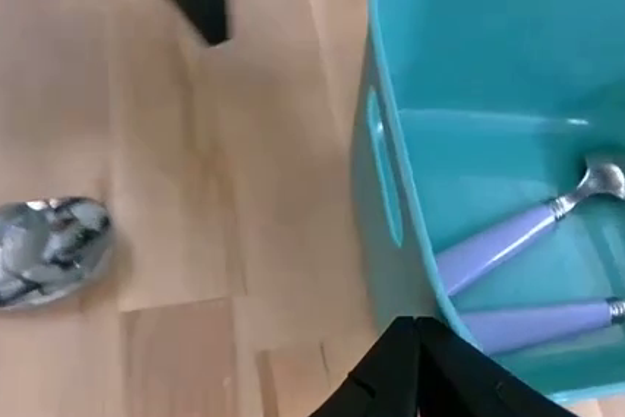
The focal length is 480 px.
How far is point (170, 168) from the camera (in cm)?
18.6
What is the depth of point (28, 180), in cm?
17.1
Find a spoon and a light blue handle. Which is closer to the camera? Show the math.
Spoon: pixel (35, 252), depth ≈ 15.3 cm
Light blue handle: pixel (507, 329), depth ≈ 18.7 cm
Depths: 15.3 < 18.7
Closer: spoon
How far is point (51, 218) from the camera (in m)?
0.16
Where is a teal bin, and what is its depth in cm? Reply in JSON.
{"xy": [517, 76], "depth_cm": 21.2}
